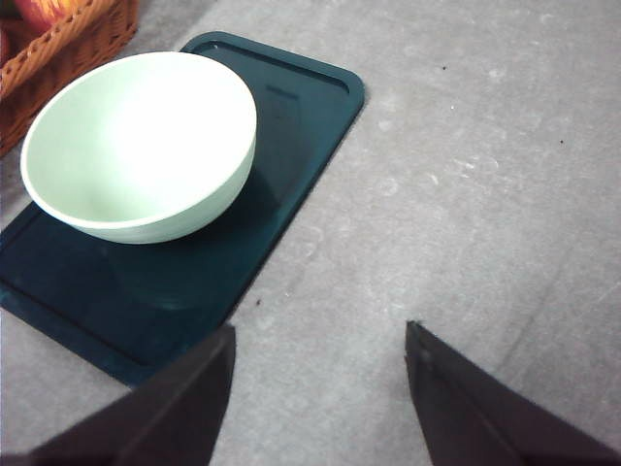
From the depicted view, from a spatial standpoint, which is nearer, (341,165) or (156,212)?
(156,212)

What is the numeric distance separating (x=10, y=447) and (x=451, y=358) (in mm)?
245

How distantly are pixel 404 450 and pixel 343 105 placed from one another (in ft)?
0.769

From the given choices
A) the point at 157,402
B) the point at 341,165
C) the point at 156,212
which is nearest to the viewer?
the point at 157,402

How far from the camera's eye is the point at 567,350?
23.9 cm

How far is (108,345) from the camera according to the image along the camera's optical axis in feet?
0.816

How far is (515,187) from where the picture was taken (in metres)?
0.293

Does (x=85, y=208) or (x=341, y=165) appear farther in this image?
(x=341, y=165)

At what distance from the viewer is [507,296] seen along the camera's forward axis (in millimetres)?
256

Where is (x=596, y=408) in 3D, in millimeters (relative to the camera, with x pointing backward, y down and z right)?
(-224, 90, 142)

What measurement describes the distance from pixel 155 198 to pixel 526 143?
0.849 ft

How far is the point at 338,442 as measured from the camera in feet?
0.731

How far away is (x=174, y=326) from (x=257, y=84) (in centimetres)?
20.0

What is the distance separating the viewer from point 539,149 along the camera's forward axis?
0.307 metres

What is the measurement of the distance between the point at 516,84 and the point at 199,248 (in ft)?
0.873

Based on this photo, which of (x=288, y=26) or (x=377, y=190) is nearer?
(x=377, y=190)

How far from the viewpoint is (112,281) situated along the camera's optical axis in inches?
10.57

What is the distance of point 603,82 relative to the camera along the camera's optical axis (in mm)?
337

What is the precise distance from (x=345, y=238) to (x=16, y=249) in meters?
0.211

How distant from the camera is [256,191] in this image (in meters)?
0.298

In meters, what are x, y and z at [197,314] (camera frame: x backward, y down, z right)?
(-0.255, 0.048, -0.070)

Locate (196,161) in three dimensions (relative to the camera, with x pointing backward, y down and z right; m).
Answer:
(-0.303, -0.048, -0.084)

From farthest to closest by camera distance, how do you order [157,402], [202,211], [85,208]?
[85,208] > [202,211] > [157,402]
